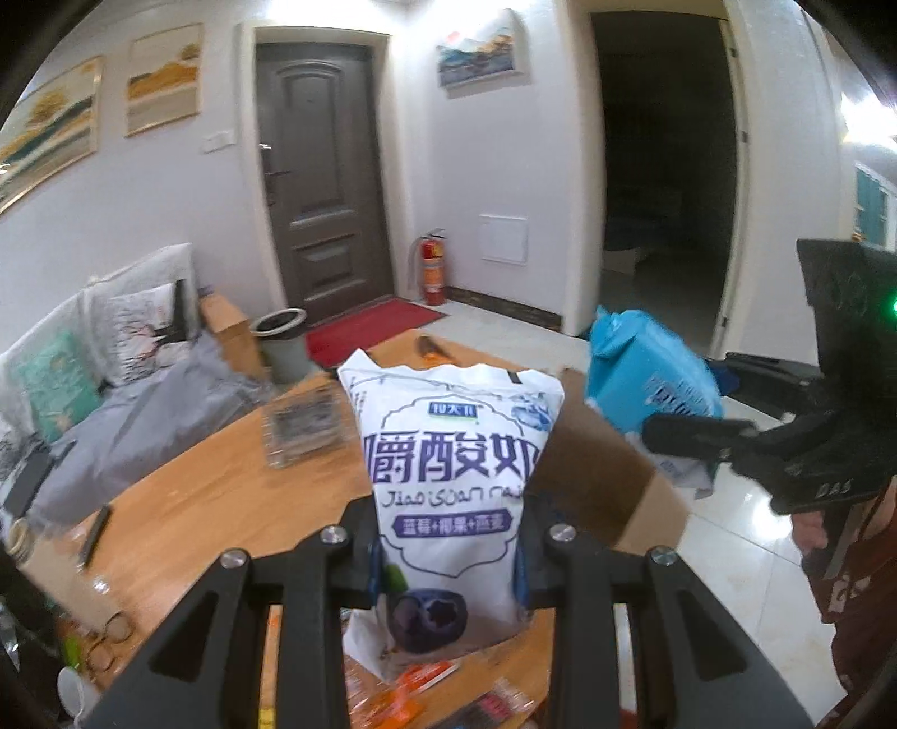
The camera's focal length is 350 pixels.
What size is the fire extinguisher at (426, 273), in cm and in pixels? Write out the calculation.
Real size: about 49.0 cm
Opposite edges: (426, 304), (427, 232)
Size in the image = sqrt((427 - 426)^2 + (304 - 232)^2) = 72 px
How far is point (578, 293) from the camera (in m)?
1.689
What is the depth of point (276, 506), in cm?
43.6
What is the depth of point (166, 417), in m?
0.836
